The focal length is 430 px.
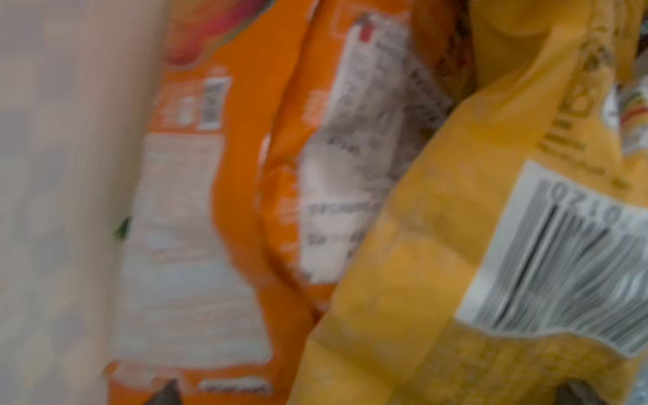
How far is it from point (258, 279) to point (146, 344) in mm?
47

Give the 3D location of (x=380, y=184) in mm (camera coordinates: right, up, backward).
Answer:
(14, 4, -101)

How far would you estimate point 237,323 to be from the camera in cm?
11.5

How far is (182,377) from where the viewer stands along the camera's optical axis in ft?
0.424

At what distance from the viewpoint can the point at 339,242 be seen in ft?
0.307

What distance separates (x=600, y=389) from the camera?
0.272ft

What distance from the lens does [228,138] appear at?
0.099m

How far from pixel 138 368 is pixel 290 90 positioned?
9.0 cm

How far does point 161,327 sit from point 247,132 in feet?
0.201

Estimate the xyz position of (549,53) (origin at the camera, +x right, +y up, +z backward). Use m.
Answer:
(0.041, 0.025, -0.072)

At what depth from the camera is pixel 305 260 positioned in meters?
0.092

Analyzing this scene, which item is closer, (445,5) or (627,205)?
(627,205)

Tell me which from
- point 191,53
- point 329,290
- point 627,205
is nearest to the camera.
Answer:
point 627,205

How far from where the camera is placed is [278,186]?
3.65 inches

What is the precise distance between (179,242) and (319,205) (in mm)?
42

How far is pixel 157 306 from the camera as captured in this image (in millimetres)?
124

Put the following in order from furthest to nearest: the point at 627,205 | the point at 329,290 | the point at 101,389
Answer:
the point at 101,389 → the point at 329,290 → the point at 627,205

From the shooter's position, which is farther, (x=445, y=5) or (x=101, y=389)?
(x=101, y=389)

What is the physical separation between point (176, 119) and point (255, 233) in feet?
0.130

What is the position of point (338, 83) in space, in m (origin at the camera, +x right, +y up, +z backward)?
(0.004, 0.024, -0.092)

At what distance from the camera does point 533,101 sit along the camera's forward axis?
0.237ft

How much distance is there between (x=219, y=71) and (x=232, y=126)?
16 millimetres

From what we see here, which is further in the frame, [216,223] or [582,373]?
[216,223]
